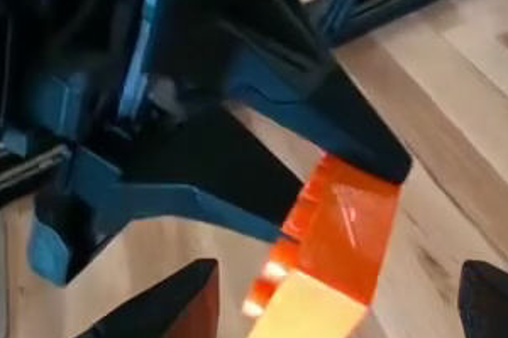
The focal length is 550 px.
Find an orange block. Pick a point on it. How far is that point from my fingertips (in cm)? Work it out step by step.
Where the fingertips would meet: at (351, 288), depth ≈ 11.0 cm
Orange block: at (314, 289), depth ≈ 11.6 cm
Forward = object depth − fingertip depth = 11.6 − 11.0 = 0.6 cm
Right of the fingertips ≈ -0.7 cm
Down from the fingertips ≈ 0.1 cm
Distance = √(forward² + right² + down²) = √(0.6² + (-0.7)² + 0.1²) = 0.9 cm
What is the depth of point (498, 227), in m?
0.377
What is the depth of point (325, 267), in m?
0.118
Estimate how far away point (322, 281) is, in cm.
11.5
